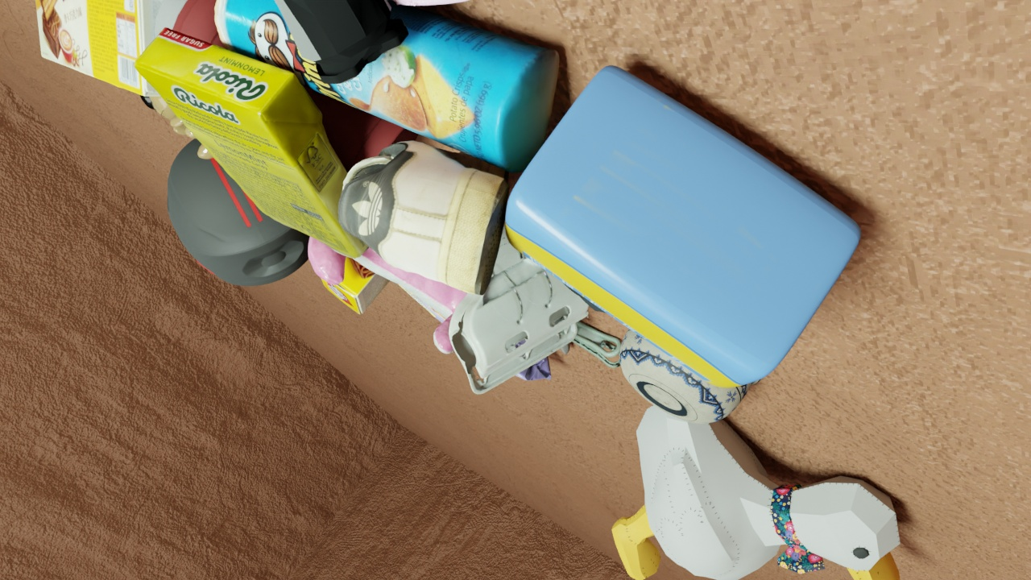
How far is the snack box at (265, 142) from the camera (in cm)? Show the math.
Opposite edges: (163, 29), (363, 251)
Real size ≈ 22.1 cm
Size in the image = √((363 − 163)² + (251 − 29)²) = 299 px
Focal length ≈ 740 px
Depth = focal length × real size / size in the image = 740 × 22.1 / 299 = 54.7 cm
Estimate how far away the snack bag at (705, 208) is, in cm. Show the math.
Opposite edges: (547, 138), (813, 315)
Real size ≈ 19.4 cm
Size in the image = √((813 − 547)² + (315 − 138)²) = 320 px
Depth = focal length × real size / size in the image = 740 × 19.4 / 320 = 44.9 cm
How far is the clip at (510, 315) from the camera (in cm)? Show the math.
Opposite edges: (560, 281), (471, 390)
Real size ≈ 12.2 cm
Size in the image = √((560 − 471)² + (390 − 281)²) = 141 px
Depth = focal length × real size / size in the image = 740 × 12.2 / 141 = 64.0 cm
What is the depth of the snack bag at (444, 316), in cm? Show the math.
Opposite edges: (395, 281), (527, 380)
Real size ≈ 19.6 cm
Size in the image = √((527 − 395)² + (380 − 281)²) = 165 px
Depth = focal length × real size / size in the image = 740 × 19.6 / 165 = 87.9 cm
